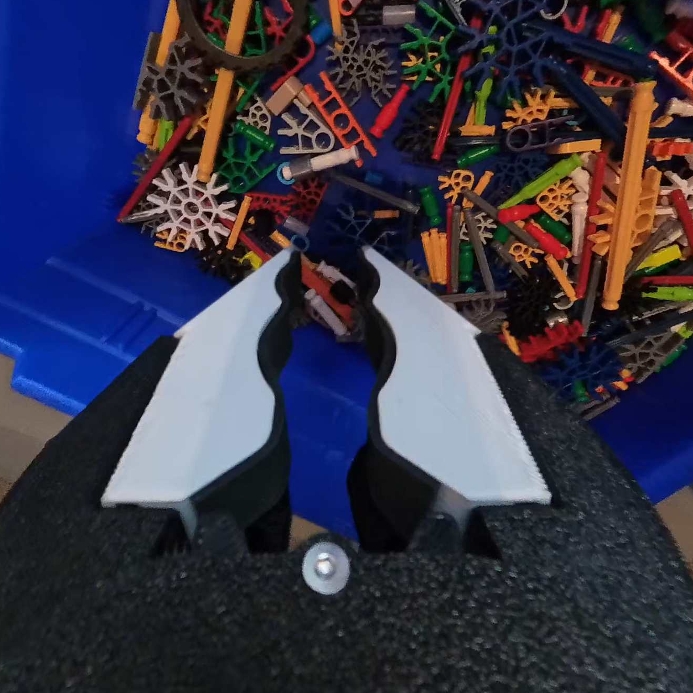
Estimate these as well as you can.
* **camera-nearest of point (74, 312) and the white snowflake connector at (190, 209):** Point (74, 312)
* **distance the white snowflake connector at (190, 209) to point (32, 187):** 6.1 centimeters
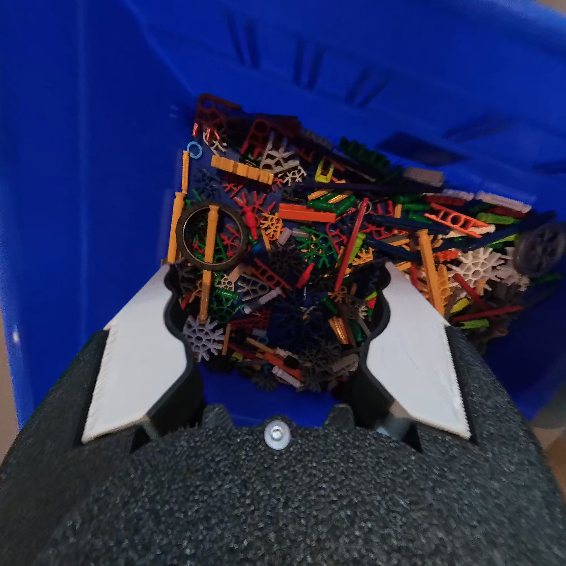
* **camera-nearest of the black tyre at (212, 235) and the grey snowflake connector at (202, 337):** The black tyre
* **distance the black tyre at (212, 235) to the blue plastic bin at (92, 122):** 7.4 centimeters
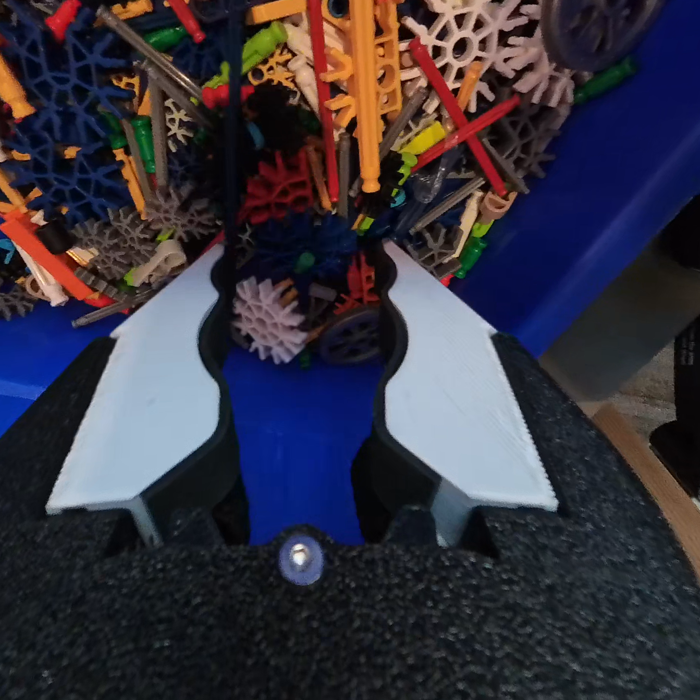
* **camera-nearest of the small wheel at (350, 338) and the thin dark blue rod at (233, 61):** The thin dark blue rod
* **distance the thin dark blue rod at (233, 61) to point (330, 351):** 12.0 centimeters
